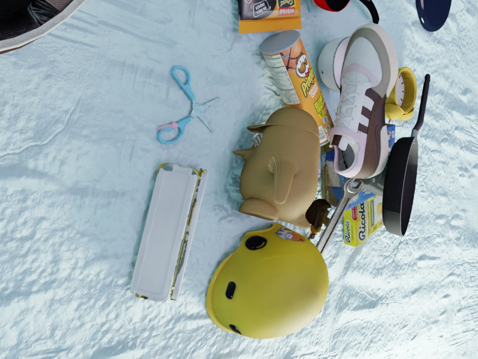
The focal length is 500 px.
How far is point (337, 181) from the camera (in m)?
1.11
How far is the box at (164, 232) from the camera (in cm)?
77.7
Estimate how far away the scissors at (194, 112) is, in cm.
78.3
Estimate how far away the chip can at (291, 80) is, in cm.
93.7
